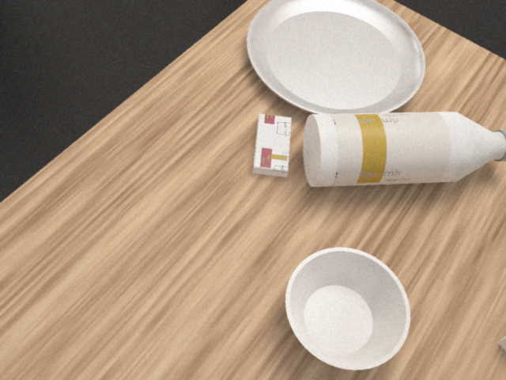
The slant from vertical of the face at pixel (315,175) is 0°.
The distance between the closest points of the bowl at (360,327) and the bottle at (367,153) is 6.6 cm.
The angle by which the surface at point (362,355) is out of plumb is 28°.
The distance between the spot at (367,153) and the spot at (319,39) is 20.0 cm.
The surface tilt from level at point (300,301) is 62°.
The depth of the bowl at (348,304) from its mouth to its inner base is 3.2 cm.
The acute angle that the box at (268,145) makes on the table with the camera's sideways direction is 85°.
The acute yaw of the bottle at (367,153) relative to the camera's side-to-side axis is 6°.
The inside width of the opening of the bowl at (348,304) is 8.9 cm.
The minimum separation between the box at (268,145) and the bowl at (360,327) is 9.7 cm.
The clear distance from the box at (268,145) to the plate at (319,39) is 1.2 cm.
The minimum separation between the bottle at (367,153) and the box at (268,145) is 1.3 cm.
